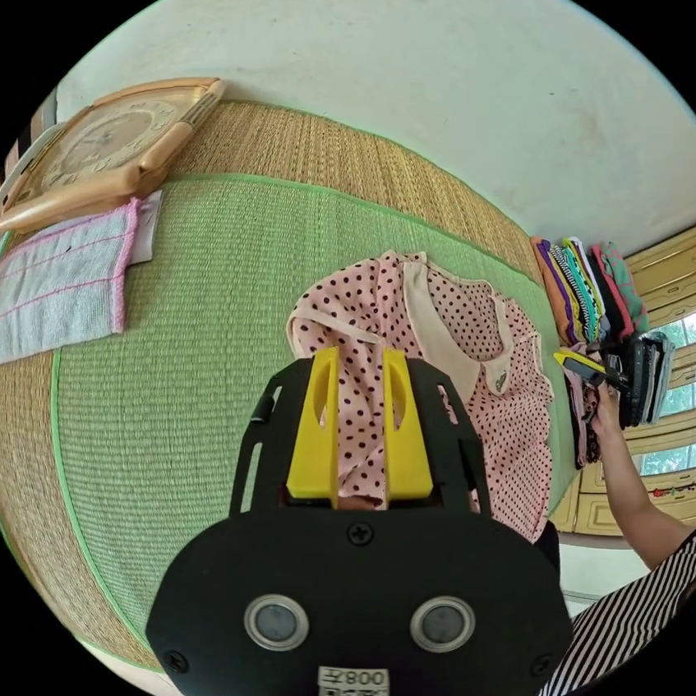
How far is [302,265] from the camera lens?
30.1 centimetres

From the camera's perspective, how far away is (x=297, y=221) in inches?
12.26

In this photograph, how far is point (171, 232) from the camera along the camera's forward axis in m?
0.231

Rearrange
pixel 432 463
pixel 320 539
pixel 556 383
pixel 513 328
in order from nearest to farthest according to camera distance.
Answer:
pixel 320 539
pixel 432 463
pixel 513 328
pixel 556 383

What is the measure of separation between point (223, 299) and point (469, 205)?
0.728m

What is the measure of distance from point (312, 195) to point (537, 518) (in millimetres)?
901

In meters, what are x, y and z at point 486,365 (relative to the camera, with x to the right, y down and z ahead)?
(0.270, 0.032, 0.402)

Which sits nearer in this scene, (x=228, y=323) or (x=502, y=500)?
(x=228, y=323)

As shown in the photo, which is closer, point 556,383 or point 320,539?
point 320,539

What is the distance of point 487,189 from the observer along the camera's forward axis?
24.91 inches

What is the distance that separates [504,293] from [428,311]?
35.4 centimetres

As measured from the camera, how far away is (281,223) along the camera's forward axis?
0.300 m

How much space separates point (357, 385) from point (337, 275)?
0.142 meters

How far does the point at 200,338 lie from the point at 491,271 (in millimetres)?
654

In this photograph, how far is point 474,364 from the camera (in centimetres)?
38.6

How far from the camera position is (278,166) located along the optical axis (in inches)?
12.64

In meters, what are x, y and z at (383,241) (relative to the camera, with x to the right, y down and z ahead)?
(0.059, -0.183, 0.372)

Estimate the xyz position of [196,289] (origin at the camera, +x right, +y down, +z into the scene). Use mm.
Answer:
(-178, -70, 235)

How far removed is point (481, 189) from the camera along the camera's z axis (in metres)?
0.638

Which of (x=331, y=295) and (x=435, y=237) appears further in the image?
(x=435, y=237)

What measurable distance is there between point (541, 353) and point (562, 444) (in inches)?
13.92

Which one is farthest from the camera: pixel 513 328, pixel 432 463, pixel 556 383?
pixel 556 383

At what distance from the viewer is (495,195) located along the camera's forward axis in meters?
0.652
